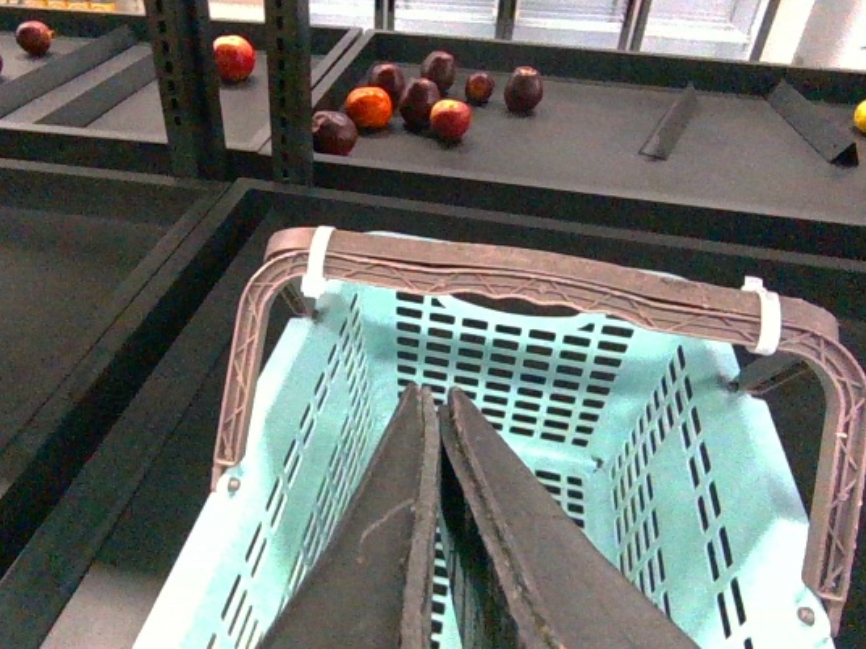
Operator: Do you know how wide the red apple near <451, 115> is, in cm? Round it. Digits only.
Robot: 7
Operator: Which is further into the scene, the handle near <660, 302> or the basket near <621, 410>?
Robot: basket
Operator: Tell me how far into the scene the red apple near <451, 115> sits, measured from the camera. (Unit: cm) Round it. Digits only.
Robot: 117
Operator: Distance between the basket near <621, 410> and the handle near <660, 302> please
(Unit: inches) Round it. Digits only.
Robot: 11
